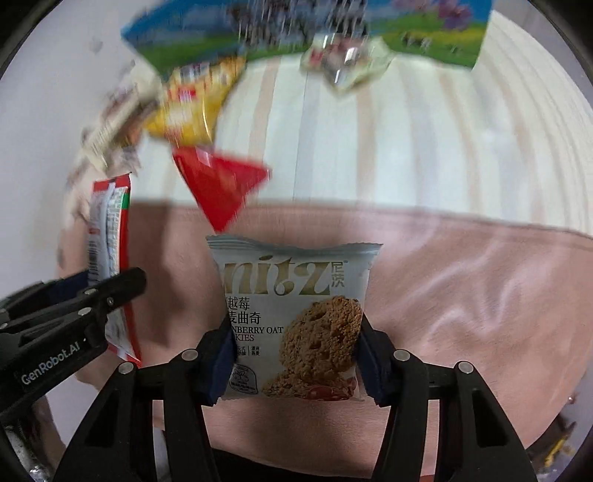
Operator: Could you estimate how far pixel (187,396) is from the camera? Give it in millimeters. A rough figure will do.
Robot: 52 mm
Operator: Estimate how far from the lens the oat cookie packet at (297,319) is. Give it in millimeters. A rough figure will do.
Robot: 90 mm
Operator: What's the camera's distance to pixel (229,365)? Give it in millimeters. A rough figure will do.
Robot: 83 mm
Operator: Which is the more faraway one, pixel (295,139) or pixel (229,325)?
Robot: pixel (295,139)
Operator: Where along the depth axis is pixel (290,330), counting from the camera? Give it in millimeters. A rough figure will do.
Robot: 90 mm
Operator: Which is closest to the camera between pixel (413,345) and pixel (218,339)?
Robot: pixel (218,339)
